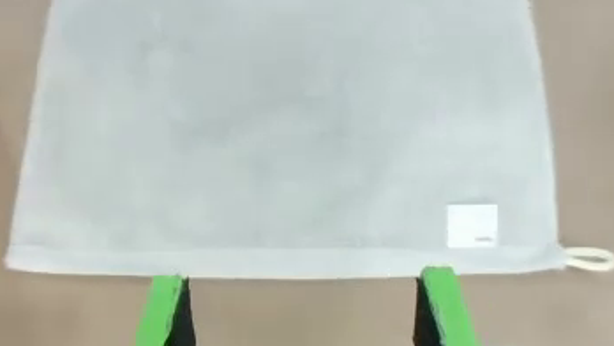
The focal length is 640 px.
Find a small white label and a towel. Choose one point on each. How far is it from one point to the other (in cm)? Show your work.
Small white label: at (473, 223), depth ≈ 38.9 cm
Towel: at (290, 50), depth ≈ 43.6 cm
Gap across the image ≈ 16.2 cm
Depth gap = 43.6 - 38.9 = 4.7 cm
Distance = sqrt(gap across the image^2 + depth gap^2) = sqrt(16.2^2 + 4.7^2) = 16.9 cm
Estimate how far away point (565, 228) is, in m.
0.385
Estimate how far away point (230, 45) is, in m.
0.439
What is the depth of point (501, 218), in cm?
38.9
